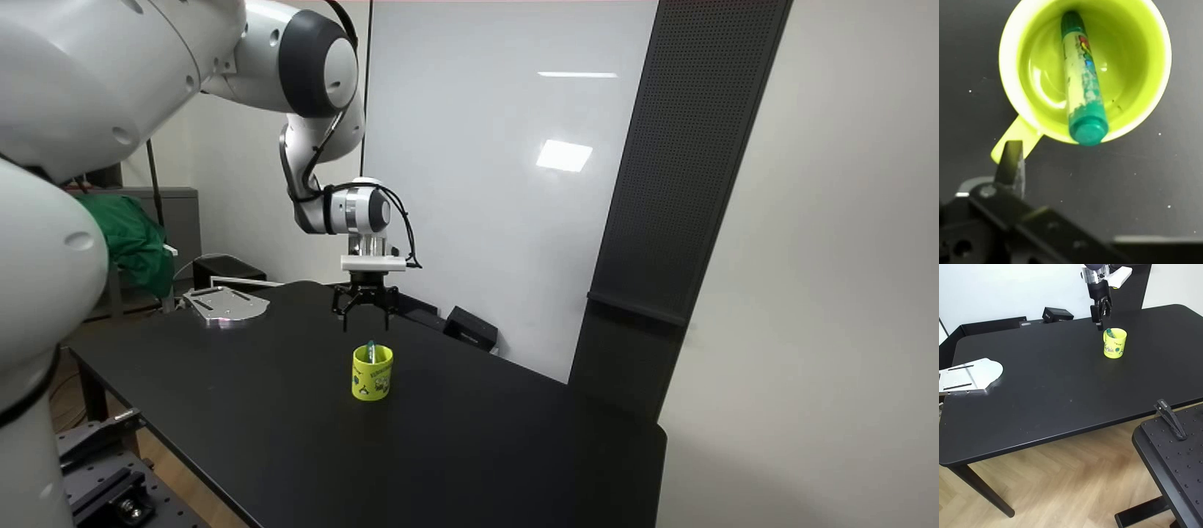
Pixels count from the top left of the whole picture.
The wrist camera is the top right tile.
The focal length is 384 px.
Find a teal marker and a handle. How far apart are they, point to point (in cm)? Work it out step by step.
Teal marker: pixel (1082, 77), depth ≈ 20.2 cm
Handle: pixel (1018, 130), depth ≈ 20.6 cm
Offset in the image plane ≈ 4.4 cm
Depth offset = 20.6 - 20.2 = 0.4 cm
Total distance = √(offset in the image plane² + depth offset²) = √(4.4² + 0.4²) = 4.4 cm
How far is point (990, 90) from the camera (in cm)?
28.9
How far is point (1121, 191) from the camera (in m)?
0.294
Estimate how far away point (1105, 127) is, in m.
0.180
